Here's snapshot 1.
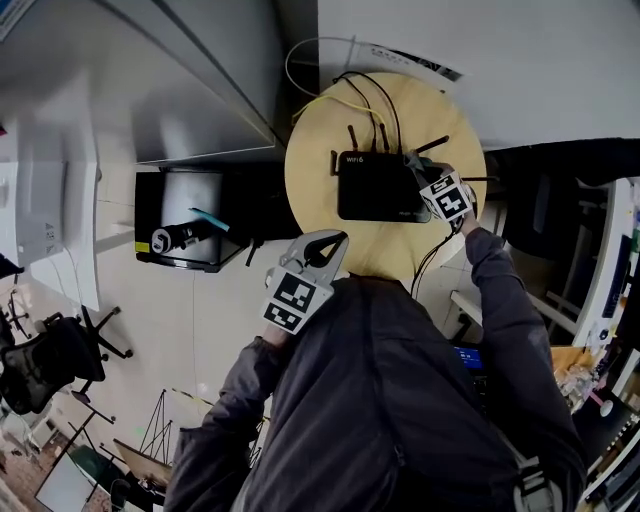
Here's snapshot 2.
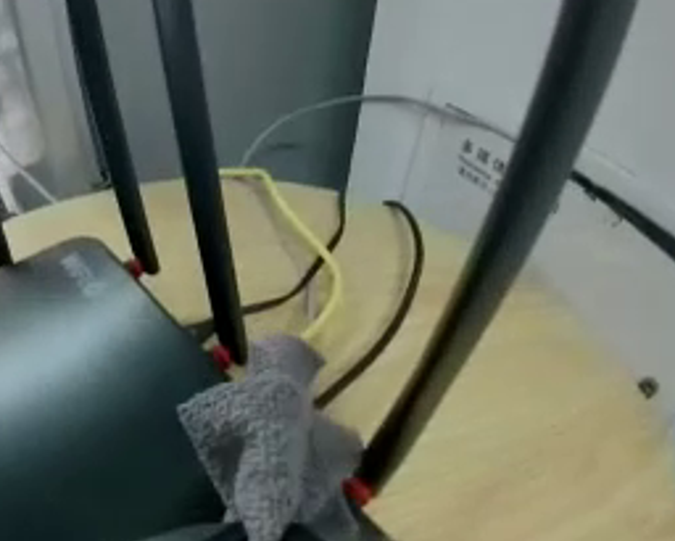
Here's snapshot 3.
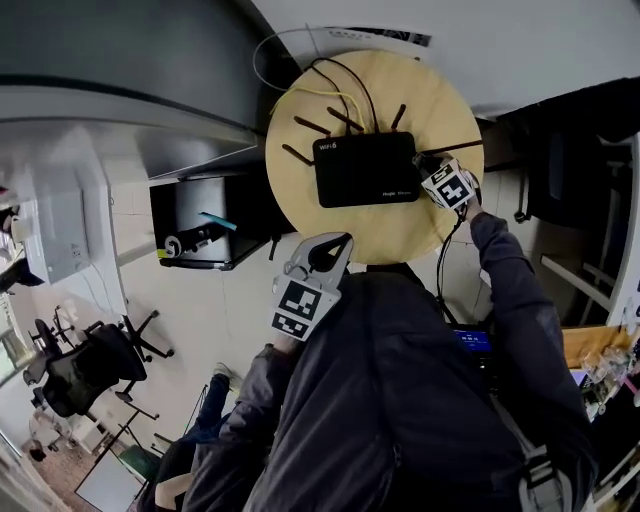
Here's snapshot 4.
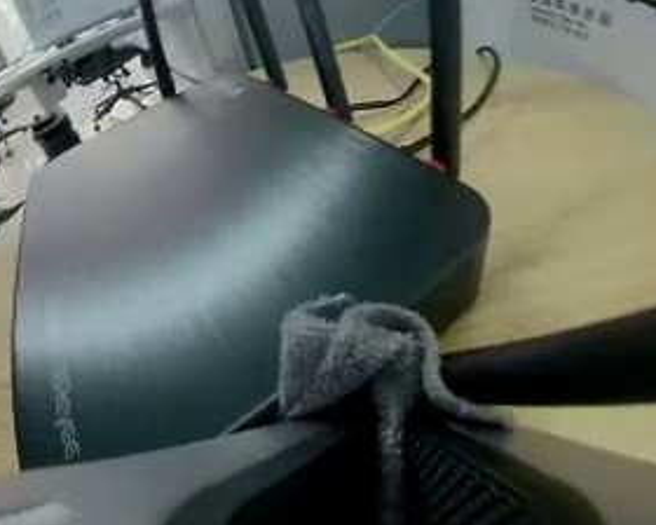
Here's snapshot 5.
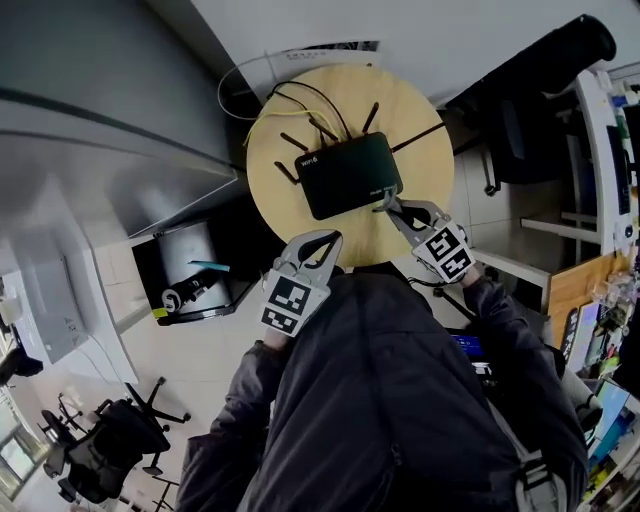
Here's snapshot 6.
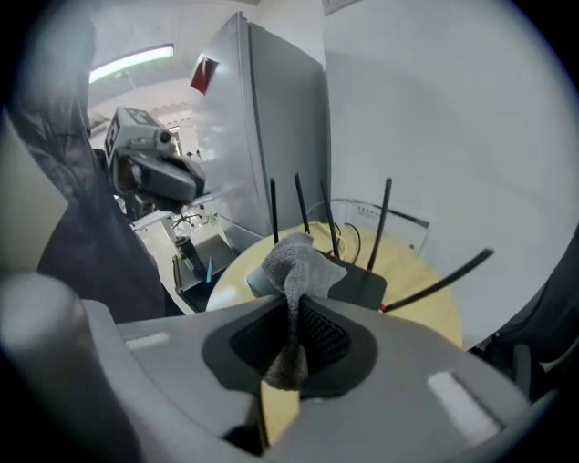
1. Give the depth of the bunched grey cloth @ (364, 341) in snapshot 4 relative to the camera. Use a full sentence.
The camera sees the bunched grey cloth @ (364, 341) in snapshot 4 at a depth of 10.4 centimetres.
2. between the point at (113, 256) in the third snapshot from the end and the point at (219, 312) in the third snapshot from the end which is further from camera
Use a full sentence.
Of the point at (113, 256) in the third snapshot from the end and the point at (219, 312) in the third snapshot from the end, the camera is farther from the point at (113, 256) in the third snapshot from the end.
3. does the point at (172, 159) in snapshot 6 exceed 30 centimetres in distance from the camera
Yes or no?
No.
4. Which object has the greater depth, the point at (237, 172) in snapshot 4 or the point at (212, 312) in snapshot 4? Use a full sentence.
Depth comparison of the point at (237, 172) in snapshot 4 and the point at (212, 312) in snapshot 4: the farther is the point at (237, 172) in snapshot 4.
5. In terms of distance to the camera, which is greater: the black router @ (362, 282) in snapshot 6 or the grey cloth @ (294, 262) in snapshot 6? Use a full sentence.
Measured from the camera, the farther of the black router @ (362, 282) in snapshot 6 and the grey cloth @ (294, 262) in snapshot 6 is the black router.
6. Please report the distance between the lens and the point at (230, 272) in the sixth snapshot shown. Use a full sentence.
The distance between the lens and the point at (230, 272) in the sixth snapshot shown is 35.6 centimetres.
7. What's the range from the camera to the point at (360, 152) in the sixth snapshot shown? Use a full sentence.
The depth of the point at (360, 152) in the sixth snapshot shown is 41.7 centimetres.
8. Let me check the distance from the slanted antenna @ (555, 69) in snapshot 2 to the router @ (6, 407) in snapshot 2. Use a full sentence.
A straight line from the slanted antenna @ (555, 69) in snapshot 2 to the router @ (6, 407) in snapshot 2 would be 19.1 centimetres long.
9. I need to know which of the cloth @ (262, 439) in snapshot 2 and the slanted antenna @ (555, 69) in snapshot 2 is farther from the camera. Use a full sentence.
Given the cloth @ (262, 439) in snapshot 2 and the slanted antenna @ (555, 69) in snapshot 2, the farther one from the lens is the cloth.
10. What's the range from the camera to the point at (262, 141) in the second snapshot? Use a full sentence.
The estimated depth of the point at (262, 141) in the second snapshot from the camera is 54.8 centimetres.
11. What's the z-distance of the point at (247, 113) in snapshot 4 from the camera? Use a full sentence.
The point at (247, 113) in snapshot 4 has a depth from the camera of 19.5 centimetres.
